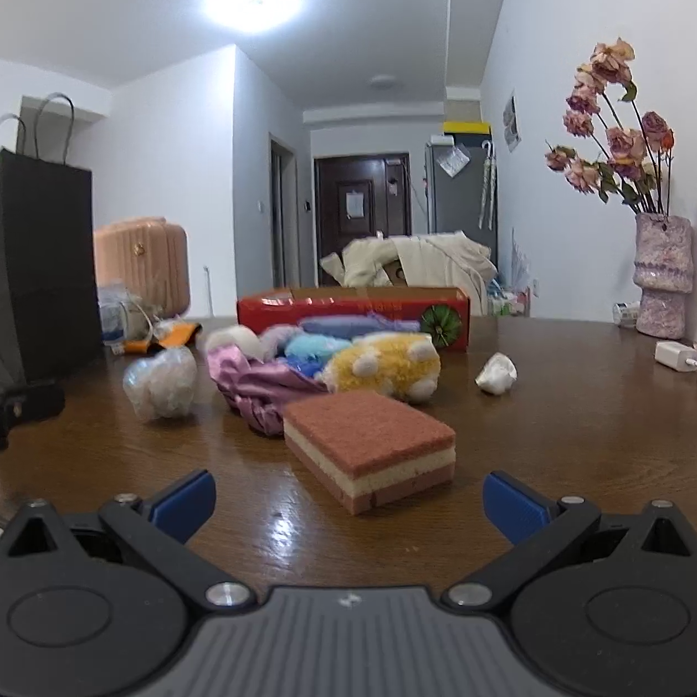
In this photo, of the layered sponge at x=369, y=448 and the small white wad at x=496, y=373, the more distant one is the small white wad.
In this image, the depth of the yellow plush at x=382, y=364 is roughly 329 millimetres.
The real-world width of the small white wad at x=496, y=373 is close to 34 millimetres.
